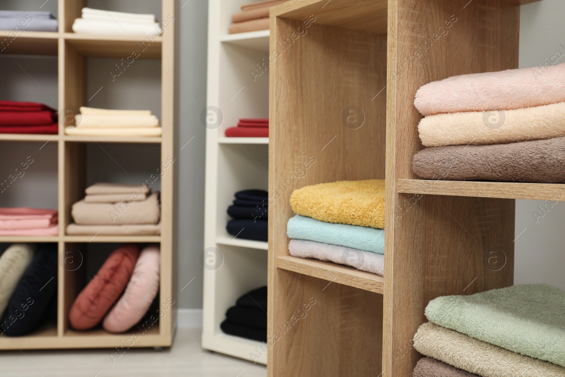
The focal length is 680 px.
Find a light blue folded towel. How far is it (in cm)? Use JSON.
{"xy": [336, 234], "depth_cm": 164.6}
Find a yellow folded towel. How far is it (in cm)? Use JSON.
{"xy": [343, 203], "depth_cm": 163.9}
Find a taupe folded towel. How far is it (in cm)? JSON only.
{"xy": [117, 212], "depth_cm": 251.6}
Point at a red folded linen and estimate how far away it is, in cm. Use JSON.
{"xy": [247, 132], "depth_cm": 241.8}
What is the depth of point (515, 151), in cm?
137.3
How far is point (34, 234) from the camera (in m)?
2.476
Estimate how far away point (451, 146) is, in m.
1.461
